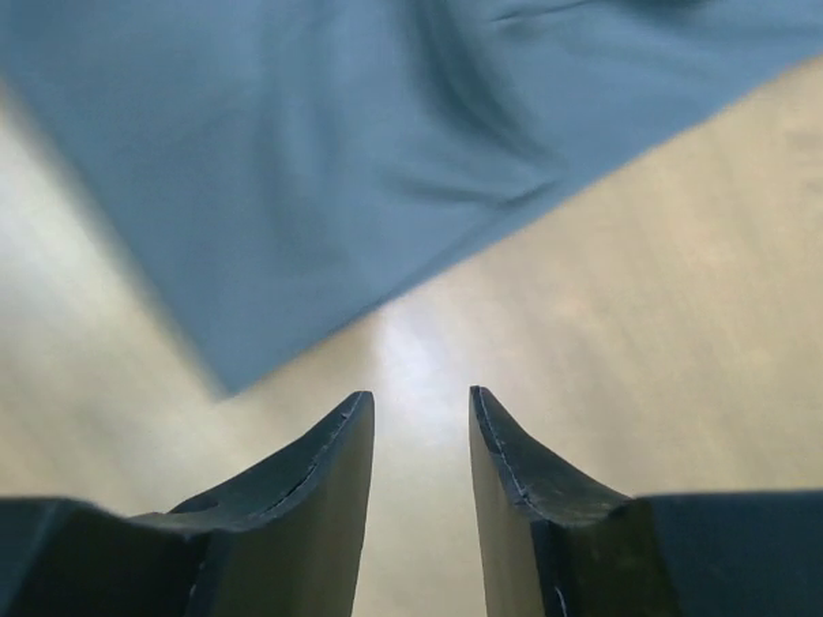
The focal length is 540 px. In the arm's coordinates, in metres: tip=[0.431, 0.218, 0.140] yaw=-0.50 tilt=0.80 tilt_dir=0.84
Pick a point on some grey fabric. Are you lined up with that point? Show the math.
Grey fabric: pixel (292, 157)
Going straight down, the gripper lands at: (373, 349)
Offset right in the image ≈ -0.035 m
Offset up in the image ≈ 0.087 m
Image right, in the arm's axes = (cos(yaw), sin(yaw)) = (cos(-0.50), sin(-0.50)) = (0.878, -0.479)
Image up, in the arm's axes = (-sin(yaw), cos(yaw)) = (0.479, 0.878)
Move = offset right × image right + offset up × image up = -0.035 × (0.878, -0.479) + 0.087 × (0.479, 0.878) = (0.011, 0.093) m
Goal = tip + move = (0.431, 0.218) + (0.011, 0.093) = (0.442, 0.311) m
Distance to move = √(0.011² + 0.093²) = 0.094 m
Lined up (within 0.02 m)? 0.094 ≥ 0.02, so no
